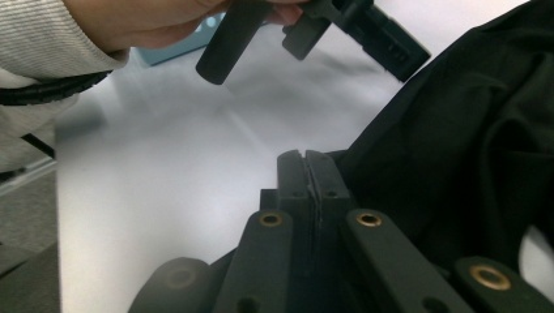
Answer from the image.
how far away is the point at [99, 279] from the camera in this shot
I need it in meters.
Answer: 0.161 m.
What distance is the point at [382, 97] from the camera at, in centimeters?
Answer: 22.5 cm.
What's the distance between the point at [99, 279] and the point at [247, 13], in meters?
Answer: 0.187 m.
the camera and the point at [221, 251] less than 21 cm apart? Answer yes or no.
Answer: Yes.
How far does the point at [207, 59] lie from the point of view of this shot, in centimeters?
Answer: 21.2 cm.
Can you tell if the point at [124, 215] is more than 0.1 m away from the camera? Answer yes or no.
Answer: Yes.
